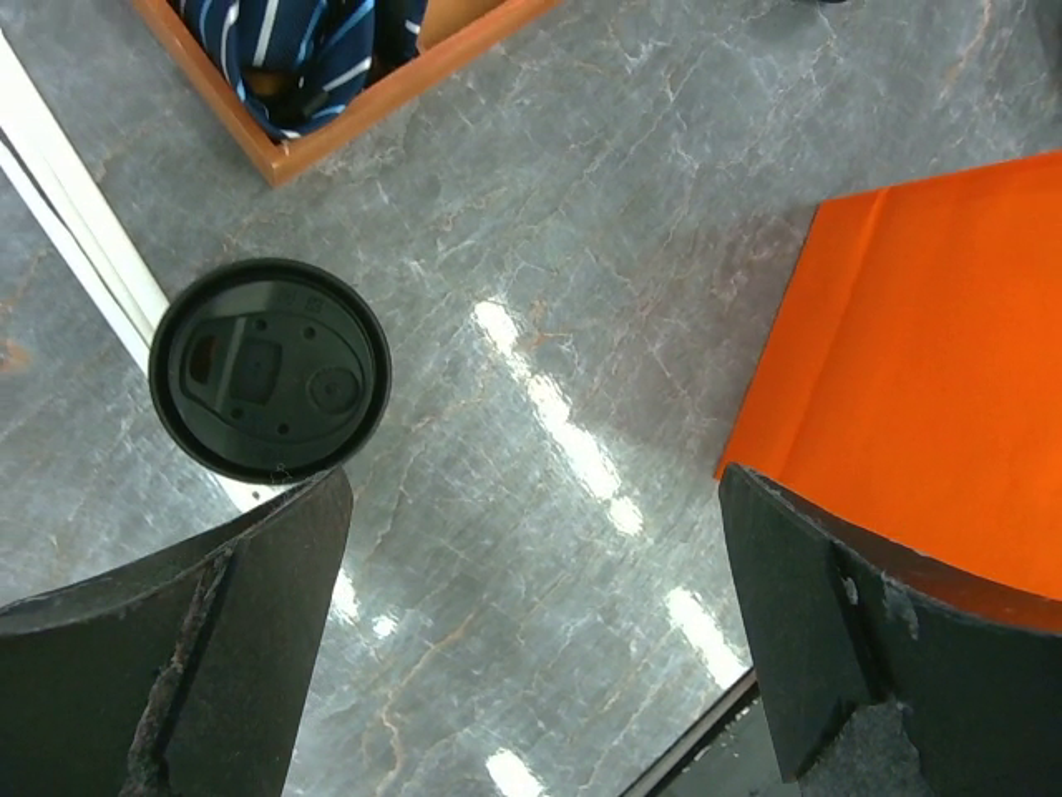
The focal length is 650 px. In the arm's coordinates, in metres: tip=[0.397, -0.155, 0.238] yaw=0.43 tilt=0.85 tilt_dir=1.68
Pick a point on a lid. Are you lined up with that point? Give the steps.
Lid: at (271, 357)
Going straight down, the gripper lands at: (400, 404)
Error right in the picture ≈ -0.061 m
Error up in the picture ≈ 0.028 m
Picture right, in the arm's axes = (cos(yaw), sin(yaw)) = (cos(0.43), sin(0.43)) = (0.909, 0.417)
Picture up, in the arm's axes = (-sin(yaw), cos(yaw)) = (-0.417, 0.909)
Move = error right × picture right + error up × picture up = -0.061 × (0.909, 0.417) + 0.028 × (-0.417, 0.909) = (-0.067, 0.000) m
New position = tip + move = (0.397, -0.155) + (-0.067, 0.000) = (0.330, -0.155) m
Length of the move = √((-0.067)² + 0.000²) = 0.067 m
Lined up (within 0.02 m)? 0.067 ≥ 0.02, so no
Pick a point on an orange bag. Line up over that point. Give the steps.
Orange bag: at (901, 407)
Going straight down, the gripper lands at: (400, 404)
Error right in the picture ≈ 0.238 m
Error up in the picture ≈ -0.001 m
Picture right, in the arm's axes = (cos(yaw), sin(yaw)) = (cos(0.43), sin(0.43)) = (0.909, 0.417)
Picture up, in the arm's axes = (-sin(yaw), cos(yaw)) = (-0.417, 0.909)
Move = error right × picture right + error up × picture up = 0.238 × (0.909, 0.417) + (-0.001) × (-0.417, 0.909) = (0.217, 0.098) m
New position = tip + move = (0.397, -0.155) + (0.217, 0.098) = (0.614, -0.057) m
Length of the move = √(0.217² + 0.098²) = 0.238 m
Lined up before the move (within 0.02 m)? 0.238 ≥ 0.02, so no
